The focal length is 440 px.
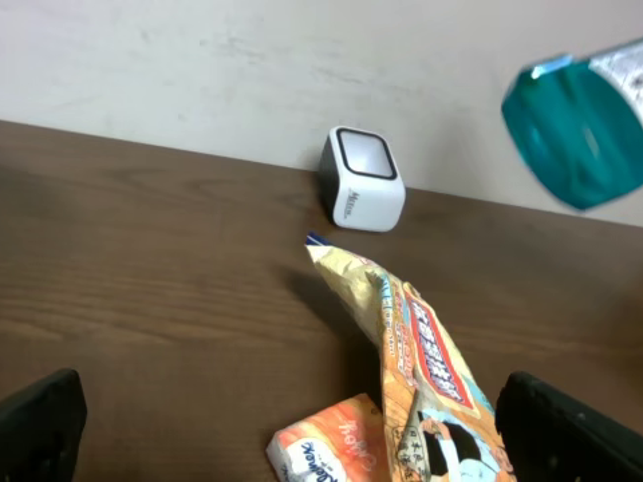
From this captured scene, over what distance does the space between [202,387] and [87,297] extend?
0.375 feet

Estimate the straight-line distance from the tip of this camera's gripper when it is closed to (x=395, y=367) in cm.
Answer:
17.6

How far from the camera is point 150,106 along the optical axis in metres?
0.53

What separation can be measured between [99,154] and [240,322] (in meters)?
0.30

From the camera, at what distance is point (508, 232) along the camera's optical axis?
67.6 cm

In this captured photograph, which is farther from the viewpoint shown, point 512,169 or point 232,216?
point 512,169

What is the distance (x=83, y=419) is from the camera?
9.4 centimetres

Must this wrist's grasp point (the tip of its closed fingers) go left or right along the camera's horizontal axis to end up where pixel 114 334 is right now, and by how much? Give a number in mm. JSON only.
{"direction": "left", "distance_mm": 137}

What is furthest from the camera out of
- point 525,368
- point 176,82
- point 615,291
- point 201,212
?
point 615,291

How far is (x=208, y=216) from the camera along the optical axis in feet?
1.50

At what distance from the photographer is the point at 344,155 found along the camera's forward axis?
0.52 m

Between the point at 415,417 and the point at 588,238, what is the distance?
2.166 ft

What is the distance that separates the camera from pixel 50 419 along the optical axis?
0.261 ft

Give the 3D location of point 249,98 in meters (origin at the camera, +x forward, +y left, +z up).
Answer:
(0.553, 0.093, 0.183)

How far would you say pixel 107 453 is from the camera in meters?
0.23

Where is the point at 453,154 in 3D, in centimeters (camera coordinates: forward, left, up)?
(67.7, -19.9, 13.1)

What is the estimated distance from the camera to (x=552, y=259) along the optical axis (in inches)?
25.28

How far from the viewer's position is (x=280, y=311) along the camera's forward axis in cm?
37.1

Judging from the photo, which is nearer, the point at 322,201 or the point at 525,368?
the point at 525,368

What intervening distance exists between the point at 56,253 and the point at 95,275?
0.04 m

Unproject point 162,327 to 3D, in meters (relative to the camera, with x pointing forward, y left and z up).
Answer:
(0.313, 0.118, -0.064)

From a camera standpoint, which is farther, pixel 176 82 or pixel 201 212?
pixel 176 82

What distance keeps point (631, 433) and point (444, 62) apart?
1.966 feet

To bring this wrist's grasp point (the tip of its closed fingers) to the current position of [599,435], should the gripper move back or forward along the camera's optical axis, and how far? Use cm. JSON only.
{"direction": "back", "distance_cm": 2.6}

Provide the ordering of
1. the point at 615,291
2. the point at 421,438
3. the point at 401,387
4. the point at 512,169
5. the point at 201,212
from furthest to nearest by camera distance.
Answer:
the point at 512,169, the point at 615,291, the point at 201,212, the point at 401,387, the point at 421,438

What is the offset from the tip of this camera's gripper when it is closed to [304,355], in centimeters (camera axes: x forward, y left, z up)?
(24.2, 0.5, -5.5)

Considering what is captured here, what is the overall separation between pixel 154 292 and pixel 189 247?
0.07 meters
